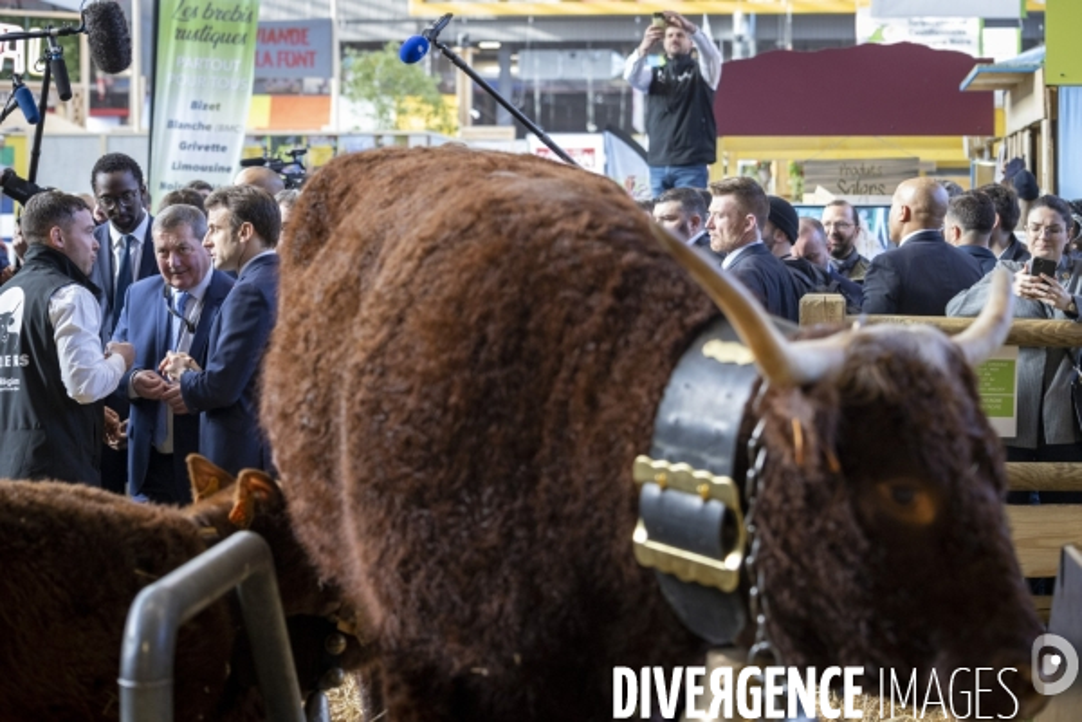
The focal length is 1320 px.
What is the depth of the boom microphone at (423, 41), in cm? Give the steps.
Edges: (399, 57), (454, 57)
Physical size parallel to the image plane ≈ 23.0 cm
Size in pixels = 454 - 399 = 55 px
Distance from the camera = focal length × physical size / size in pixels = 1320 × 23.0 / 55 = 552.0 cm
